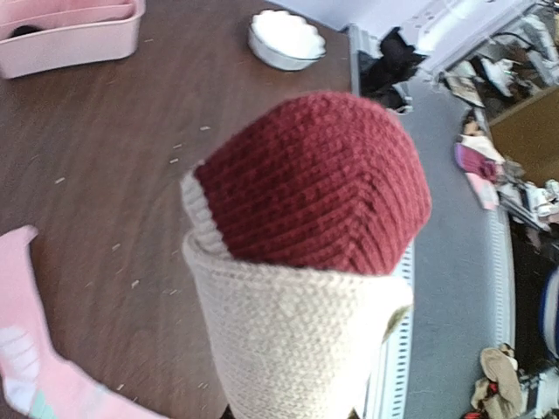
Prompt: Seen from the camera, which is farther off, the point at (365, 333) or the point at (443, 247)?
A: the point at (443, 247)
B: the point at (365, 333)
Response: A

Prompt: is the point at (276, 388) more distant from the lens than the point at (133, 168)
A: Yes
B: No
Response: B

Prompt: So how far away from us is the point at (255, 9) in this picture?
A: 50.4 cm
B: 106.3 cm
C: 73.2 cm
Response: A

Prompt: what is distance between the point at (92, 72) and the point at (197, 47)
A: 17.7 cm
B: 30.7 cm
C: 10.2 cm
D: 53.3 cm
Response: A

Prompt: is the point at (92, 72) behind the point at (197, 47) depth-wise
A: No
B: Yes
Response: A

